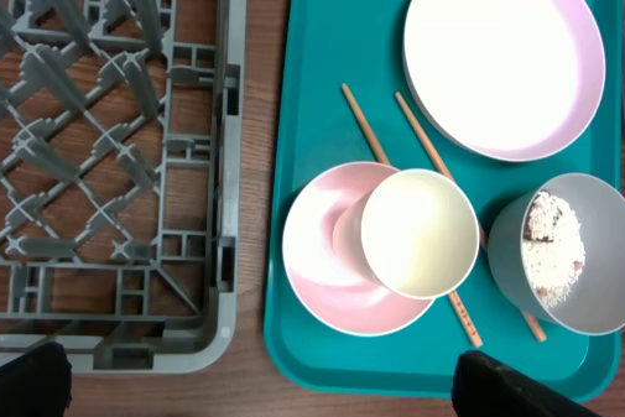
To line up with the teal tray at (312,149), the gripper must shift right.
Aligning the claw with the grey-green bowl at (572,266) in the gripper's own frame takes 26.0 centimeters to the right and 10.8 centimeters down.
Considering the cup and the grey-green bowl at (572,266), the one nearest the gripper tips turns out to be the cup.
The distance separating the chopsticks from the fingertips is 27.1 centimeters.
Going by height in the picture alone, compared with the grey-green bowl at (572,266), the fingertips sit lower.
